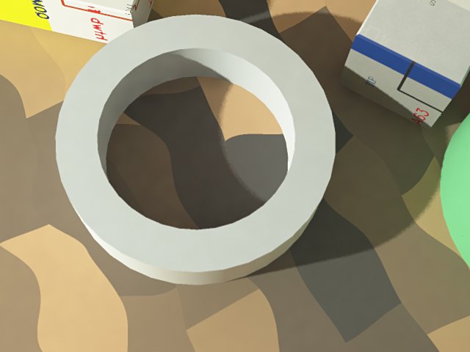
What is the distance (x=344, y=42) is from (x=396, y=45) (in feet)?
0.16

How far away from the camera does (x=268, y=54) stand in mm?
278

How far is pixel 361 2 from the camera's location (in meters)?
0.32

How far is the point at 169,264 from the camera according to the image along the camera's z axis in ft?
0.81

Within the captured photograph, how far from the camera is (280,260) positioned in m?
0.27

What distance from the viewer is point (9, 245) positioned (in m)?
0.27

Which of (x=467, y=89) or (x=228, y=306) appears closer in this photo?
(x=228, y=306)

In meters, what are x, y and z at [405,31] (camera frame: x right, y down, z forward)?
(0.065, -0.055, 0.265)

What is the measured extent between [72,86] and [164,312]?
0.313 feet

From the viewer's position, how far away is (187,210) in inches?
11.01

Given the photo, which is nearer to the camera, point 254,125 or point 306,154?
point 306,154

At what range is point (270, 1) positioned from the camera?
31.5 cm

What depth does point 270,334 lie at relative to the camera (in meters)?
0.26

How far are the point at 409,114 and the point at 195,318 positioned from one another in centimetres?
12.4

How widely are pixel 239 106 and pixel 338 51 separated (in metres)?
0.05

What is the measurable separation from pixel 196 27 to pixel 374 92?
0.08 m

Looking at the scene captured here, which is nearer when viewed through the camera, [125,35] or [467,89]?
[125,35]

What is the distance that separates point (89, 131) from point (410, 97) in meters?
0.13

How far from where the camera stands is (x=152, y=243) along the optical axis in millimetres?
250

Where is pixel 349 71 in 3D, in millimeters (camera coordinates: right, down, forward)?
(48, -44, 288)

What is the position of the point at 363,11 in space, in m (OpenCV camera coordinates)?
(0.059, -0.075, 0.315)
